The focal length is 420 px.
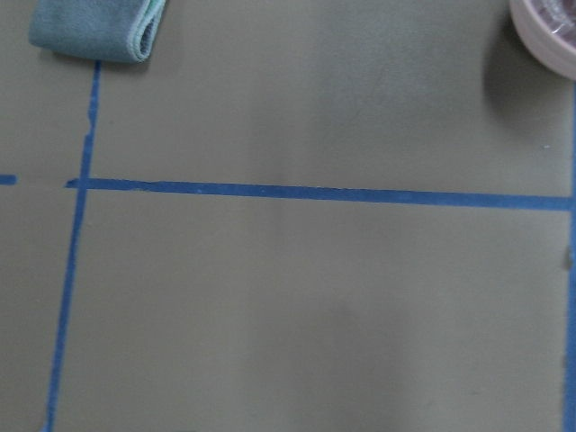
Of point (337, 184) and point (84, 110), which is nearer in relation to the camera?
point (337, 184)

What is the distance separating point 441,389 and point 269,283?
0.496ft

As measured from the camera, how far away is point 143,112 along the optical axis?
0.378 metres

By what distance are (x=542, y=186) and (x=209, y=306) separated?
0.275 meters

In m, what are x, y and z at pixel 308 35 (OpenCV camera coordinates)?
(0.016, -0.153, 0.356)

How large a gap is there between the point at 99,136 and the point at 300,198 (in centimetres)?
19.7

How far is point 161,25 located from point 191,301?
253 millimetres

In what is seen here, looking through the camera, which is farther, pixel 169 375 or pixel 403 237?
pixel 169 375

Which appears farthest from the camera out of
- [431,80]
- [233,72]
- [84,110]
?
[84,110]

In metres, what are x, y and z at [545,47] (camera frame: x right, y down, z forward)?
(0.178, -0.116, 0.287)

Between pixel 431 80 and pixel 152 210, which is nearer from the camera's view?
pixel 431 80

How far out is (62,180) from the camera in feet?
1.266

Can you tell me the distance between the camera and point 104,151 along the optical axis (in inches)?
14.99

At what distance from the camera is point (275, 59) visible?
35.9 centimetres

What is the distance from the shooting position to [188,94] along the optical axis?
14.61 inches

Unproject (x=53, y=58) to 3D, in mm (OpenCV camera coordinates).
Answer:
(-229, -151, 403)

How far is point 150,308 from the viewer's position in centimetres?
35.7

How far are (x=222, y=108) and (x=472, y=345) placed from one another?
276 millimetres

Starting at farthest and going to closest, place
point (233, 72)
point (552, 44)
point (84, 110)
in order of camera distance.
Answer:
point (84, 110)
point (233, 72)
point (552, 44)

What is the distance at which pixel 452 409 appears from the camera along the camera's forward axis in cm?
30.4

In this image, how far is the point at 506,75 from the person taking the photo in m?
0.321

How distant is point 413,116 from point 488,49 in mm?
77

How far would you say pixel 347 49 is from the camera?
34.8cm
